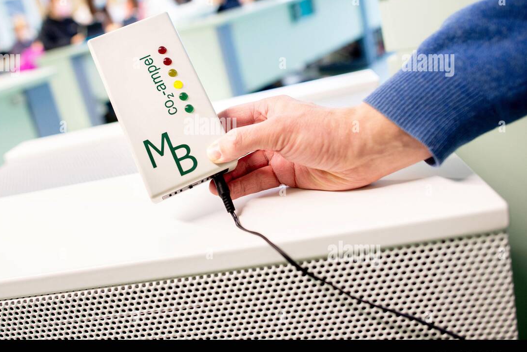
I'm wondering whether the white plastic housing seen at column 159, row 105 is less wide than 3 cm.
No
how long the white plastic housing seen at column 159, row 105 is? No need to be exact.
14 cm
